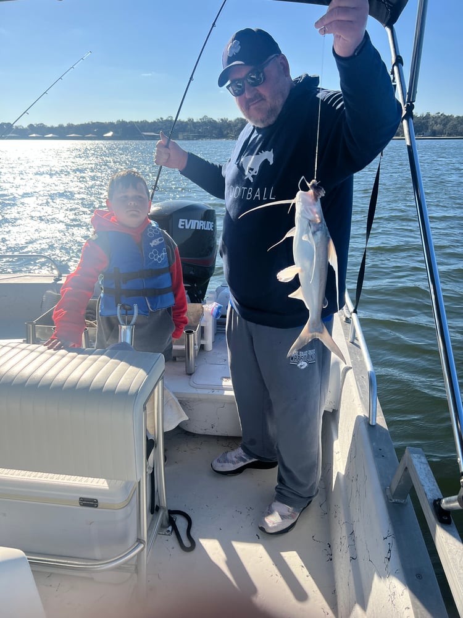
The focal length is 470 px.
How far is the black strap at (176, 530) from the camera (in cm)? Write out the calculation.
Edge pixels: (178, 509), (185, 552)
Real span ≈ 22.4 cm
Span in pixels = √((185 − 178)² + (552 − 509)²) = 44 px
Depth = focal length × real span / span in pixels = 470 × 22.4 / 44 = 239.3 cm
